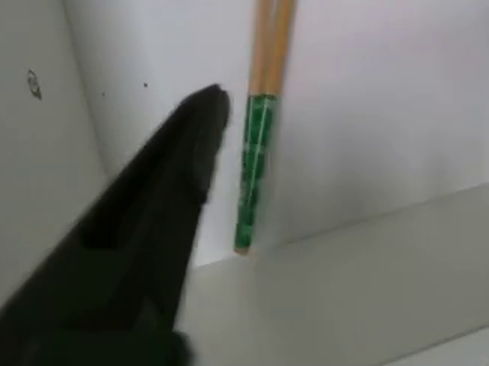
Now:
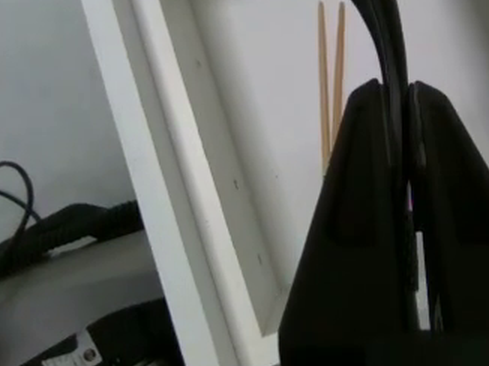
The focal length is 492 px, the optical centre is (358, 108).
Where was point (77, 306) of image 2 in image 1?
out of view
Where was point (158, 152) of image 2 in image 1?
out of view
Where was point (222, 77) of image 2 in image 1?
out of view
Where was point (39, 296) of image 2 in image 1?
out of view
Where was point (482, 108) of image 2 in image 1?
out of view
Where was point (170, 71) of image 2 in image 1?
out of view
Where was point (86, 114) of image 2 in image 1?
out of view
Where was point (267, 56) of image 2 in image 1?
out of view
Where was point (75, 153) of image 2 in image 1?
out of view
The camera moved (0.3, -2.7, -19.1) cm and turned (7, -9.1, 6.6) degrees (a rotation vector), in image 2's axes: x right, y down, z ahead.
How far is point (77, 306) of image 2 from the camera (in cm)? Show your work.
In image 1: out of view, so can't triangulate
Estimated depth ≈ 54.7 cm
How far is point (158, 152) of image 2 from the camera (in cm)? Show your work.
In image 1: out of view, so can't triangulate
Estimated depth ≈ 27.7 cm
